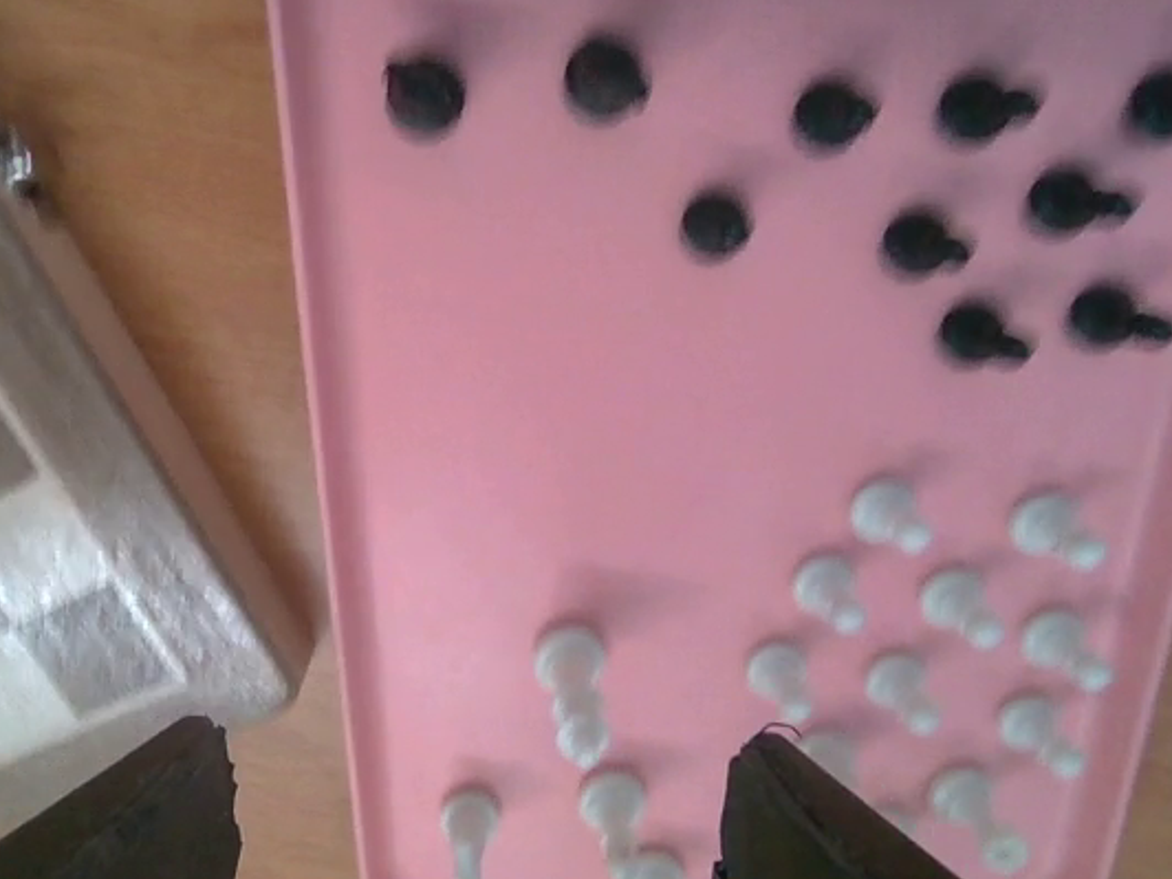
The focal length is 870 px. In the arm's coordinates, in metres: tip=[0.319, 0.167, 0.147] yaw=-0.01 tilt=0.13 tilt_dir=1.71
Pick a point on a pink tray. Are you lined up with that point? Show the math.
Pink tray: at (604, 428)
Going straight down, the gripper lands at: (501, 436)
Gap right in the picture ≈ 0.027 m
Gap up in the picture ≈ 0.002 m
Picture right, in the arm's axes = (cos(yaw), sin(yaw)) = (cos(-0.01), sin(-0.01)) = (1.000, -0.010)
Picture up, in the arm's axes = (-sin(yaw), cos(yaw)) = (0.010, 1.000)
Move = gap right × picture right + gap up × picture up = 0.027 × (1.000, -0.010) + 0.002 × (0.010, 1.000) = (0.027, 0.002) m
Target = tip + move = (0.319, 0.167) + (0.027, 0.002) = (0.346, 0.169) m
Length of the move = √(0.027² + 0.002²) = 0.027 m
Lined up (within 0.02 m)? 0.027 ≥ 0.02, so no
